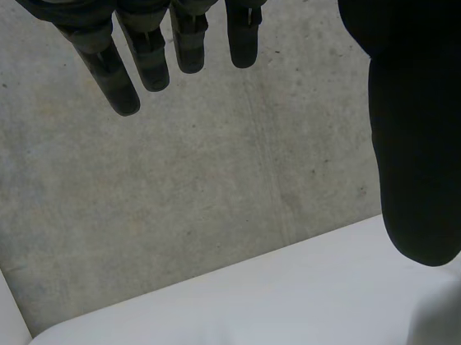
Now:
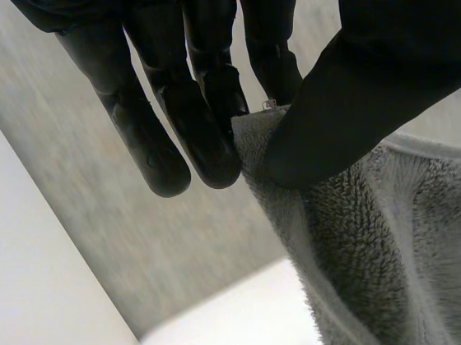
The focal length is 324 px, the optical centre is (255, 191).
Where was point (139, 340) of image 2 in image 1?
[33, 336]
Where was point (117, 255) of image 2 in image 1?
[28, 233]
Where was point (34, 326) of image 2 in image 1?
out of view
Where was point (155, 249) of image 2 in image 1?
[75, 234]
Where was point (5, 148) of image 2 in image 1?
out of view
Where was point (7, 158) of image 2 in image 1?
out of view
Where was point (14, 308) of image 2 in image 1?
out of view
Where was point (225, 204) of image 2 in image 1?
[166, 201]
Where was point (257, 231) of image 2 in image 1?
[195, 235]
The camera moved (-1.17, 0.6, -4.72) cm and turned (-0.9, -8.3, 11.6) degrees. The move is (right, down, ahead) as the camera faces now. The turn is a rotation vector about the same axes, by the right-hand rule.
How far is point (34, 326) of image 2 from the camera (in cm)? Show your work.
Same point in image 1: out of view, so can't triangulate
Depth by eye: about 48.7 cm
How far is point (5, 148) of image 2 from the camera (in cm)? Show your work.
Same point in image 1: out of view, so can't triangulate
Depth by eye: about 64.1 cm
